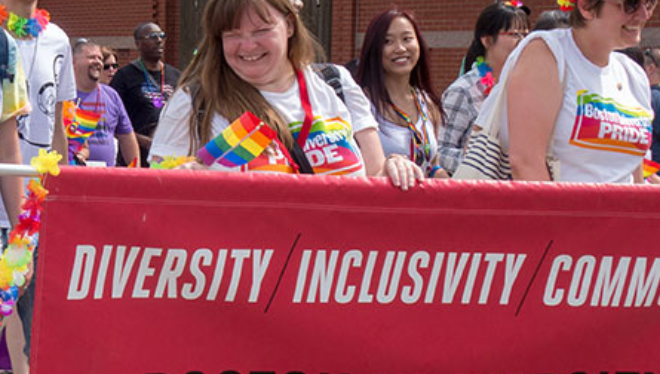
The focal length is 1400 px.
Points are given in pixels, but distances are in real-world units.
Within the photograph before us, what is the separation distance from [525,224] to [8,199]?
1.99 meters

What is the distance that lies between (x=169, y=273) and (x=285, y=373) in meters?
0.44

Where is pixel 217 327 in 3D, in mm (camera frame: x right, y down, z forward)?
(-309, 384, 3816)

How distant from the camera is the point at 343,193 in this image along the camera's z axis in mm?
3842

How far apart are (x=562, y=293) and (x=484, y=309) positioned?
25 centimetres

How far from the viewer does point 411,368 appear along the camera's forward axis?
158 inches

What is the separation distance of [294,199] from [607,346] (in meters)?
1.09

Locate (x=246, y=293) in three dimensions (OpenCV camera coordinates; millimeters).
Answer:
(-228, 291, 3829)

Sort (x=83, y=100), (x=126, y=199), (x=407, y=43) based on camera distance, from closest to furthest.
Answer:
(x=126, y=199), (x=407, y=43), (x=83, y=100)

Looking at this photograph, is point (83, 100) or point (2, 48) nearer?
point (2, 48)

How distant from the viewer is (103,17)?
82.8 ft

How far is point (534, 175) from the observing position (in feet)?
15.2

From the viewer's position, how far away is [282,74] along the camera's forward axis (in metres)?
4.21

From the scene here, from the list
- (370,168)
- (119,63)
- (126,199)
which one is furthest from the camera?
(119,63)

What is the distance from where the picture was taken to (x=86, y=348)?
369 cm

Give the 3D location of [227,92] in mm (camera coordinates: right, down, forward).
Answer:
(-303, -278, 4127)

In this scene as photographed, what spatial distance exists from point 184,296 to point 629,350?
1.37 metres

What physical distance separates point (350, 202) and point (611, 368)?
0.99 metres

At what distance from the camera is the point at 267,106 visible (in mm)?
4133

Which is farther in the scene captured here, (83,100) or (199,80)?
(83,100)

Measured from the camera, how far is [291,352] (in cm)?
389

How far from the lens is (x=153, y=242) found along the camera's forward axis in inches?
147
